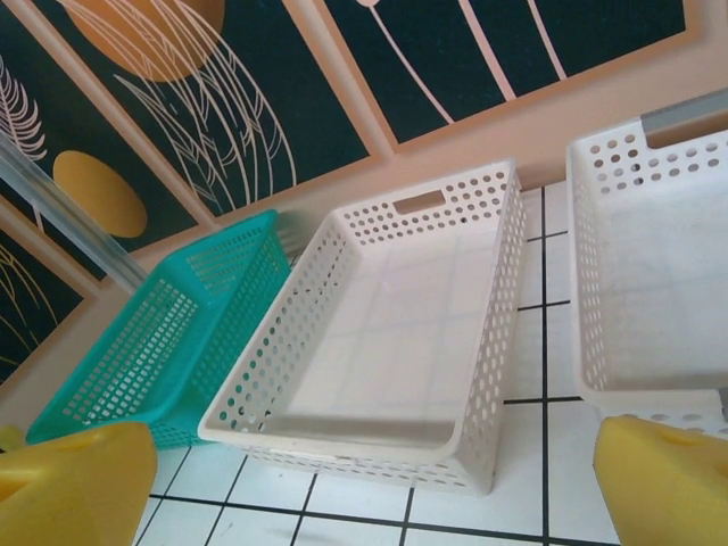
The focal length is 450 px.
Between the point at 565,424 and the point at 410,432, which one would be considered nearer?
the point at 565,424

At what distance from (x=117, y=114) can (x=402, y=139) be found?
0.424 meters

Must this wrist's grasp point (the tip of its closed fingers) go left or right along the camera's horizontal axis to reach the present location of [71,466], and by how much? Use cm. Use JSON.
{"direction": "left", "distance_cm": 4.9}

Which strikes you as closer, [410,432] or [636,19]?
[410,432]

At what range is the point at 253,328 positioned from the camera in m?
0.565

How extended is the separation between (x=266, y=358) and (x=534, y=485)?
282mm

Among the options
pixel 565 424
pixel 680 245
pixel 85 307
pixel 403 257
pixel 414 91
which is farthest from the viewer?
pixel 85 307

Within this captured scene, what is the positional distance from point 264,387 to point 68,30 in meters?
0.531

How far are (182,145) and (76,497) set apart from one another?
0.674m

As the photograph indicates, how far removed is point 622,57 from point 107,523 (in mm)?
545

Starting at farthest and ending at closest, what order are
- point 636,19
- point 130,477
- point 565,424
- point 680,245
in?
point 636,19
point 680,245
point 565,424
point 130,477

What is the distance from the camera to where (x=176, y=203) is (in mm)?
750

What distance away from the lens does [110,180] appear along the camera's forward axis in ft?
2.473

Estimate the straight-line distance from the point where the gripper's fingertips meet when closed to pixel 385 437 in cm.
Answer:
31.9

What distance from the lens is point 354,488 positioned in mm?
374

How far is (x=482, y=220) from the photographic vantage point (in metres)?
0.525

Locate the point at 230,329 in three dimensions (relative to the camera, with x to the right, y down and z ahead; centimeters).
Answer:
(-15.3, 5.9, 51.4)

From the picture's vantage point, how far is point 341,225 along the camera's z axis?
60.7 cm

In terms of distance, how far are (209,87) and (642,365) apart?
0.574 meters

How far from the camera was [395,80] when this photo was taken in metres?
0.518

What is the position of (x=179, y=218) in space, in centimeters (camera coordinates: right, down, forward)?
(-32.1, -10.2, 77.8)

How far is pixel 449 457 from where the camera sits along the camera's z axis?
0.263m

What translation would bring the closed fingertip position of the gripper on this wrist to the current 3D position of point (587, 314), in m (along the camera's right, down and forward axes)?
(0.151, -0.009, 0.213)

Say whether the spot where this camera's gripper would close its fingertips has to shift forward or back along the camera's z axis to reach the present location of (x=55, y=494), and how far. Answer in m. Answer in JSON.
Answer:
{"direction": "back", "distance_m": 0.027}

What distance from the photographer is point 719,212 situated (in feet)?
1.255

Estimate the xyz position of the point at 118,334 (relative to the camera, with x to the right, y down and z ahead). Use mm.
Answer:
(-355, 83, 646)

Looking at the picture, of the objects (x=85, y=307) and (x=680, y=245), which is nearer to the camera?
(x=680, y=245)
